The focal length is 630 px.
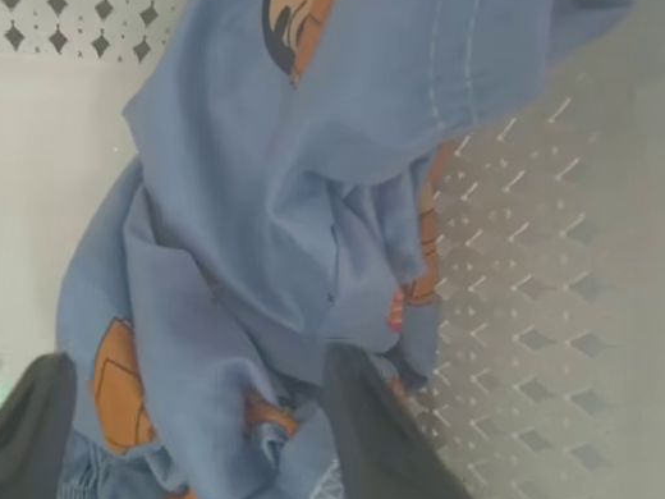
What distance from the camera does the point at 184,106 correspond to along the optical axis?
0.369ft

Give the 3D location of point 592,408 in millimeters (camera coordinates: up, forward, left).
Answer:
(-32, 136, -52)

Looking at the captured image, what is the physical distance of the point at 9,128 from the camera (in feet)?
0.589

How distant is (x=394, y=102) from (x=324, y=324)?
4.0cm

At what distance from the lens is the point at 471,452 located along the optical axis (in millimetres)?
167

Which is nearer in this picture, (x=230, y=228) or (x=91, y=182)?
(x=230, y=228)

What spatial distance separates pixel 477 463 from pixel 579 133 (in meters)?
0.085

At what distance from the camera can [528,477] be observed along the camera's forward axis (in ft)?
0.494

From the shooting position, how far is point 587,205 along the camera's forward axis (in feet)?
0.432

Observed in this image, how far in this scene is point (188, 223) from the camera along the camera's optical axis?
11.1 centimetres

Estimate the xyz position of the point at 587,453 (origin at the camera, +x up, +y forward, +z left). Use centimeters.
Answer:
(-4.2, 13.8, -5.1)

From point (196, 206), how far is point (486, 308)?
80 mm

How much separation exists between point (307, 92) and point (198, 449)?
0.063 meters

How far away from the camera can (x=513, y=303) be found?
152 mm

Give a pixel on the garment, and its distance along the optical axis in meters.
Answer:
(255, 242), 0.110 meters

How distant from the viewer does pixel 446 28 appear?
0.094 meters

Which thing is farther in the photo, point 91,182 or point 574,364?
point 91,182
